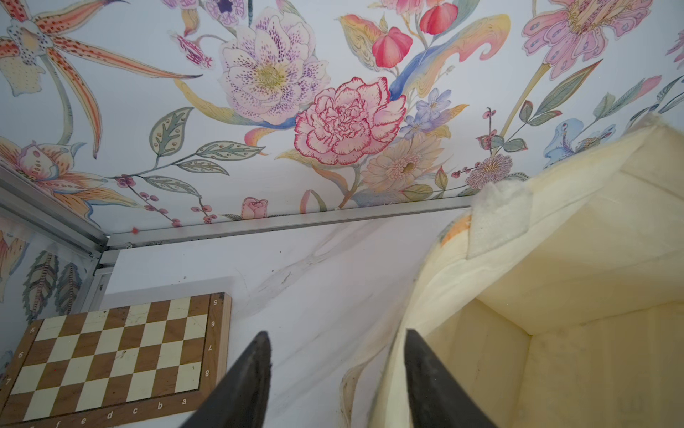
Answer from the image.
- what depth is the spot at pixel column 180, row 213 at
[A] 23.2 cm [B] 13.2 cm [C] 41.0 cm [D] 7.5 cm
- [C]
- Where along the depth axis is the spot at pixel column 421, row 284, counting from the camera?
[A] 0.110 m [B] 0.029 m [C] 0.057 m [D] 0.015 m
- [A]
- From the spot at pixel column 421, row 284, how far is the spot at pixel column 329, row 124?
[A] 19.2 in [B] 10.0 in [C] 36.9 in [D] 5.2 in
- [B]
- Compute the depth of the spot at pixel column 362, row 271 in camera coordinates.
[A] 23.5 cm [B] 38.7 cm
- [B]
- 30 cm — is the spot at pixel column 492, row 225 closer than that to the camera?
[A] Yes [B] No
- [A]
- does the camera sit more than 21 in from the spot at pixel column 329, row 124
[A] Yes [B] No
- [B]
